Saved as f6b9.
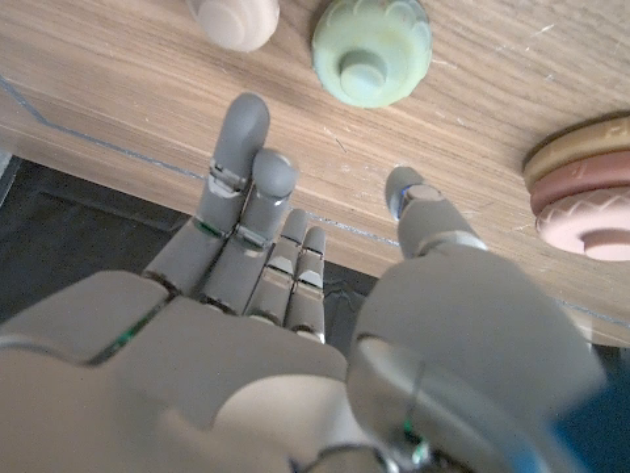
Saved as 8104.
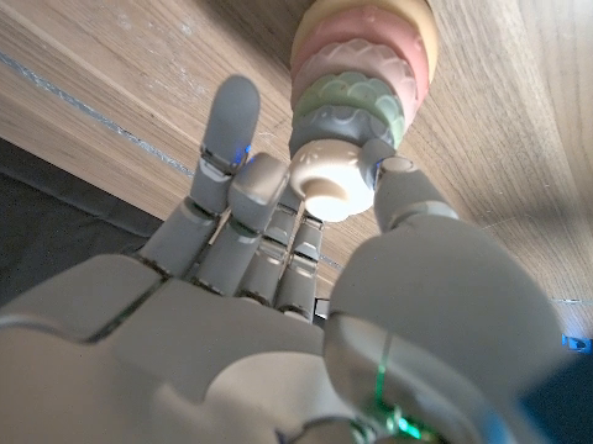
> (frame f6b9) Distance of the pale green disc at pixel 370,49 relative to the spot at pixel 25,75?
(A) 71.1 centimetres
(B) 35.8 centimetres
(B) 35.8 centimetres
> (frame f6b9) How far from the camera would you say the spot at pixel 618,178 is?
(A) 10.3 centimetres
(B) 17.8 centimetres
(B) 17.8 centimetres
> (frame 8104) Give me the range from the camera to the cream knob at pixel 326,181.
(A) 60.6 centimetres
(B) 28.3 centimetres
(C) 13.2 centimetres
(C) 13.2 centimetres
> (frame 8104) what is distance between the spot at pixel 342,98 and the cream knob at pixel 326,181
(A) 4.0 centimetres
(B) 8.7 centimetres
(A) 4.0 centimetres
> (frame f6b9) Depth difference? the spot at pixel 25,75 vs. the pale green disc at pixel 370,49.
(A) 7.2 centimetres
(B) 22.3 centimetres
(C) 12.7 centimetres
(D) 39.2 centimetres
(C) 12.7 centimetres
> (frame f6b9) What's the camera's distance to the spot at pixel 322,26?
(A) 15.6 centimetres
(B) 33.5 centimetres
(A) 15.6 centimetres
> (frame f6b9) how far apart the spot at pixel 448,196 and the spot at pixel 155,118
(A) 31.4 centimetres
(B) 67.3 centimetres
(A) 31.4 centimetres
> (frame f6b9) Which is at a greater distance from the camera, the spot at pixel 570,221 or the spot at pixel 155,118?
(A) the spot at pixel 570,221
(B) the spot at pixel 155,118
(B) the spot at pixel 155,118
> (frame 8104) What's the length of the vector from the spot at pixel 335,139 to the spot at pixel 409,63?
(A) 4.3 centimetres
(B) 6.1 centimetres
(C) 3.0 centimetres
(B) 6.1 centimetres
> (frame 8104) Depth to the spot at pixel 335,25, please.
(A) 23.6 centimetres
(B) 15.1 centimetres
(B) 15.1 centimetres
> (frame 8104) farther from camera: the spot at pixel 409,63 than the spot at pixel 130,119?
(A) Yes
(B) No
(B) No
